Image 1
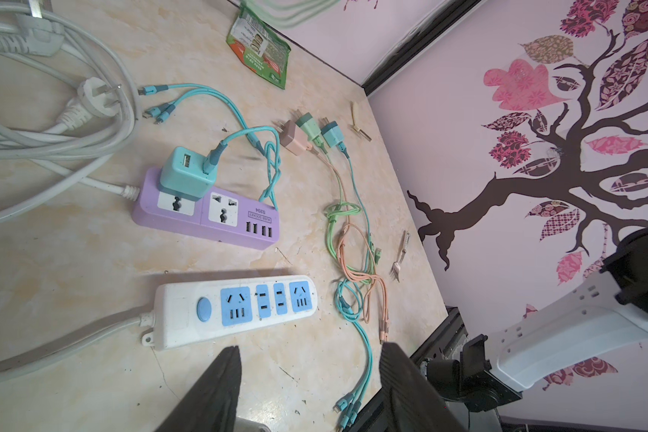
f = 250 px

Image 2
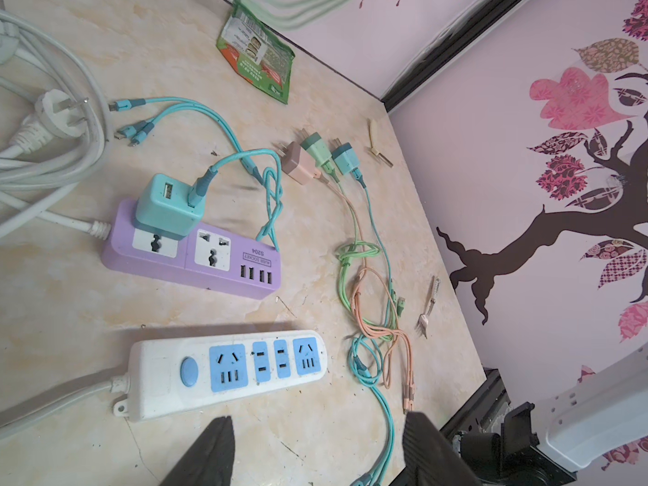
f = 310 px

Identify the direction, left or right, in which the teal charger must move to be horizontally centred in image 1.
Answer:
right
